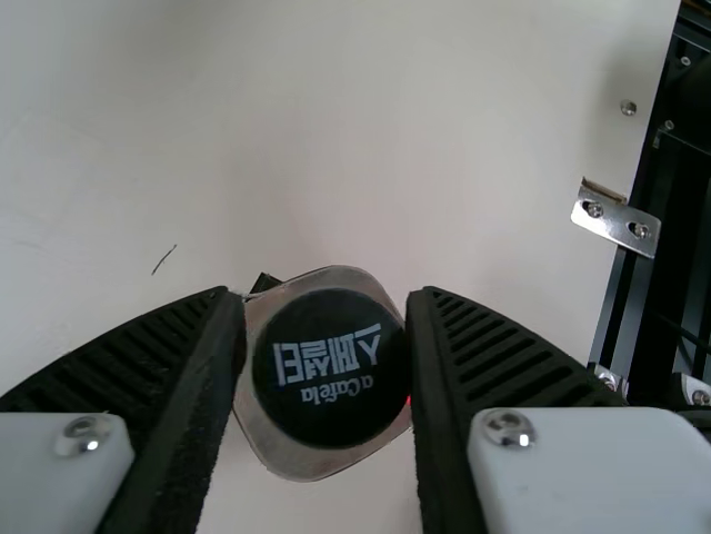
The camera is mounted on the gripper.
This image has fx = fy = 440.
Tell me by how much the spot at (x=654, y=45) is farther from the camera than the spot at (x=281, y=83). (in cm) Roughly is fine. roughly 6 centimeters
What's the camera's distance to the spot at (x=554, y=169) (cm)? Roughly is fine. roughly 32 centimeters
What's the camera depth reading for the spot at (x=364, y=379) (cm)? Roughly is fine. roughly 11 centimeters
